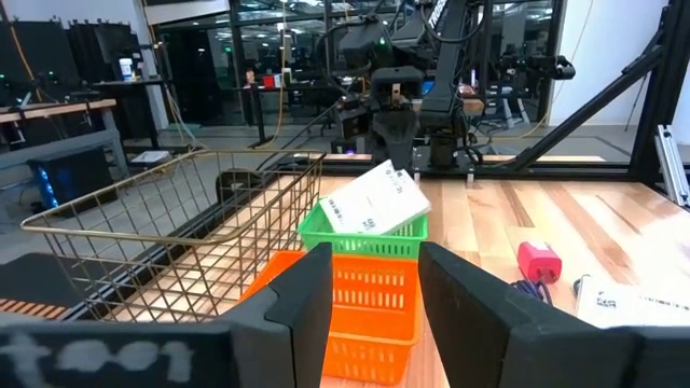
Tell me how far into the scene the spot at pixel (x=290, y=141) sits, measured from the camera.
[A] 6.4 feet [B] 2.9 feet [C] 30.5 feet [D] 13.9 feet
[D] 13.9 feet

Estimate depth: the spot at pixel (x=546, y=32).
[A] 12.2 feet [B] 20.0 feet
[A] 12.2 feet

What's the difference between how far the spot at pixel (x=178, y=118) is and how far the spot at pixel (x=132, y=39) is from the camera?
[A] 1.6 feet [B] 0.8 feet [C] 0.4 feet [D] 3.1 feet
[D] 3.1 feet

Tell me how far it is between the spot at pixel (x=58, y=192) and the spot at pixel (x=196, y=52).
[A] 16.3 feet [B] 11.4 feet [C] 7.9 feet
[C] 7.9 feet

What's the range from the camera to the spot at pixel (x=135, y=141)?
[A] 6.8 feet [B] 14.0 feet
[B] 14.0 feet

